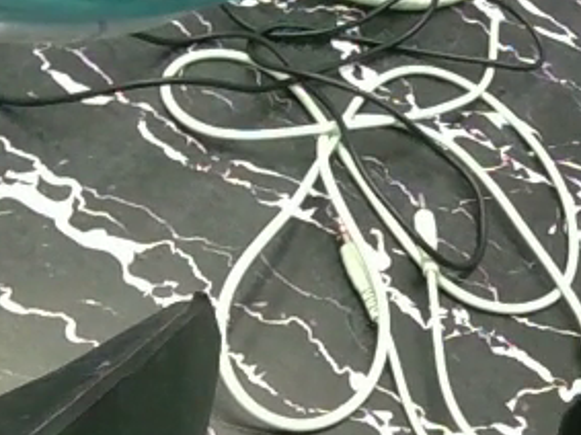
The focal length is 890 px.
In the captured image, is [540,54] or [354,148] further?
[540,54]

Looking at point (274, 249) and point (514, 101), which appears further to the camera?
point (514, 101)

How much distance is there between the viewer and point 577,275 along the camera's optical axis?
36.8 centimetres

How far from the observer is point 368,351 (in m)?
0.326

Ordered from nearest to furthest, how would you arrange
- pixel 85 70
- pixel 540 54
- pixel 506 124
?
pixel 85 70 < pixel 506 124 < pixel 540 54

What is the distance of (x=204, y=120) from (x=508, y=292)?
0.145 m

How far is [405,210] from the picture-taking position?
0.372m

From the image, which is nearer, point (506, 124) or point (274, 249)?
point (274, 249)

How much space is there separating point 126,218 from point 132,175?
22 mm

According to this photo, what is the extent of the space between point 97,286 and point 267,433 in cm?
7.9

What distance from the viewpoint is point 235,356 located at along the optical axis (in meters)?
0.314

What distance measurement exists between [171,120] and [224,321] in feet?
0.337

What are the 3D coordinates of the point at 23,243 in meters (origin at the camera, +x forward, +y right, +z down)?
(0.328, -0.091, 0.009)

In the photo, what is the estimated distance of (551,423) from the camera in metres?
0.319

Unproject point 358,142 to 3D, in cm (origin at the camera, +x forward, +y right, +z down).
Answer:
(39.2, 3.1, -3.3)

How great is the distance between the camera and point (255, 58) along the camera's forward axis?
0.402 meters

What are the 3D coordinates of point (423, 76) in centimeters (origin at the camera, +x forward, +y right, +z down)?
(42.9, 6.6, -6.9)

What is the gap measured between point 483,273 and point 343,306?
0.063 meters

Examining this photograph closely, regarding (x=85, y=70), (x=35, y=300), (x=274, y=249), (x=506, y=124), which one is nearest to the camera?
(x=35, y=300)

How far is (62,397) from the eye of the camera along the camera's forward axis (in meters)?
0.110

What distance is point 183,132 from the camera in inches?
14.83

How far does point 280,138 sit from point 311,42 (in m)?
0.069

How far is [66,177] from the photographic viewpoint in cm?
35.1
